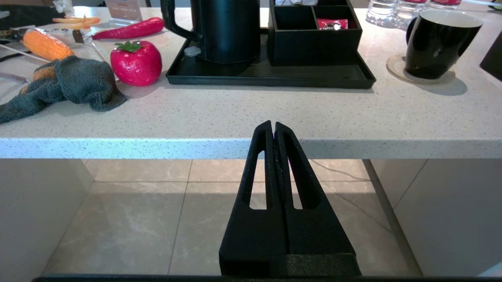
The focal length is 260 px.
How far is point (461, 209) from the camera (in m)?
0.806
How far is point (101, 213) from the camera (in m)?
1.326
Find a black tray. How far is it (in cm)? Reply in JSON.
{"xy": [347, 73], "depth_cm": 48.2}
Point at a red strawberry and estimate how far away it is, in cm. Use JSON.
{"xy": [135, 57], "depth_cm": 39.5}
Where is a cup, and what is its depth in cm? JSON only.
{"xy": [441, 31], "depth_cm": 40.5}
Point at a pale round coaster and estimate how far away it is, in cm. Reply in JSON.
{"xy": [396, 62], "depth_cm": 51.5}
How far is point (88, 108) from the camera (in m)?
0.394
